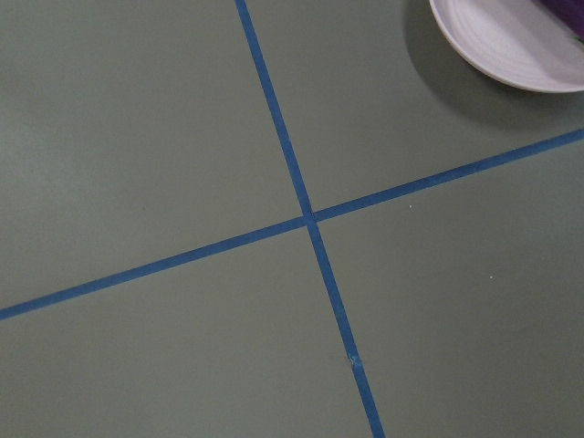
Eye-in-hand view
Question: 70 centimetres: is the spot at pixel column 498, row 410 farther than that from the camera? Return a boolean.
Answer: False

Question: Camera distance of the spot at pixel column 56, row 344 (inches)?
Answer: Around 15.7 inches.

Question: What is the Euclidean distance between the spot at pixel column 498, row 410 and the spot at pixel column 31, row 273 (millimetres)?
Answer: Around 449 millimetres.

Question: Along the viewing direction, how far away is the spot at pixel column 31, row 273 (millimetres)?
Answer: Around 408 millimetres.

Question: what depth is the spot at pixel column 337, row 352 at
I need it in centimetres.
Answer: Around 38.4 centimetres.

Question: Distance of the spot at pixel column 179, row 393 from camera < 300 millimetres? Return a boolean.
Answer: False

